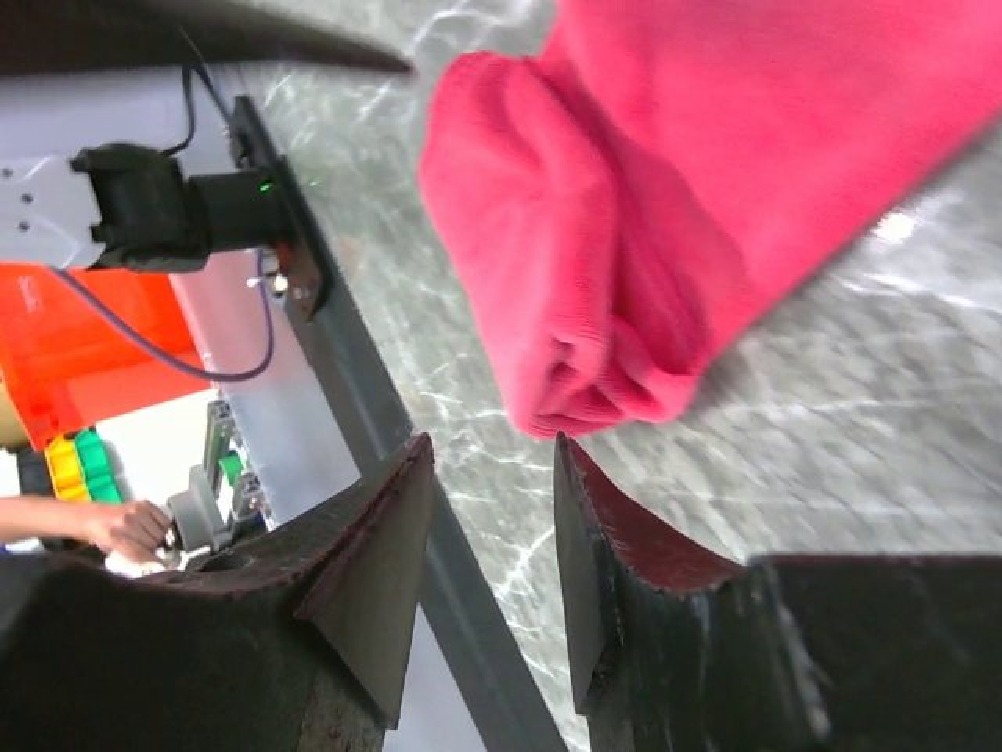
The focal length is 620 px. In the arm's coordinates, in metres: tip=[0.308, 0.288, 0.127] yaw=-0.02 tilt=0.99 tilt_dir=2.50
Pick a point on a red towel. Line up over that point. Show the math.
Red towel: at (637, 184)
Spot straight below the gripper: (748, 354)
Gap right in the image ≈ -0.044 m
Gap up in the image ≈ 0.055 m
Image right, in the arm's axes = (cos(yaw), sin(yaw)) = (cos(-0.02), sin(-0.02)) = (1.000, -0.020)
Image up, in the arm's axes = (-sin(yaw), cos(yaw)) = (0.020, 1.000)
Move = gap right * image right + gap up * image up = -0.044 * (1.000, -0.020) + 0.055 * (0.020, 1.000) = (-0.043, 0.056) m
Goal = tip + move = (0.308, 0.288) + (-0.043, 0.056) = (0.265, 0.344) m
Distance to move = sqrt((-0.043)^2 + 0.056^2) = 0.071 m
Lined up before moving (within 0.02 m)? 0.071 >= 0.02, so no
